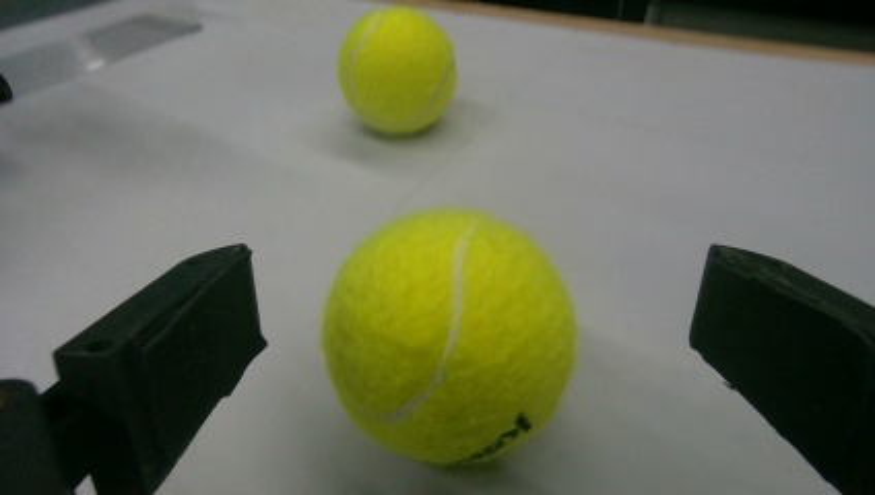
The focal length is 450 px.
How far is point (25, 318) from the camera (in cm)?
17.5
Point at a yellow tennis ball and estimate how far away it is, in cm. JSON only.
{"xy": [450, 328], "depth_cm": 9.1}
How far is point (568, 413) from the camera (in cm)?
14.0
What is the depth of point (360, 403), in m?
0.097
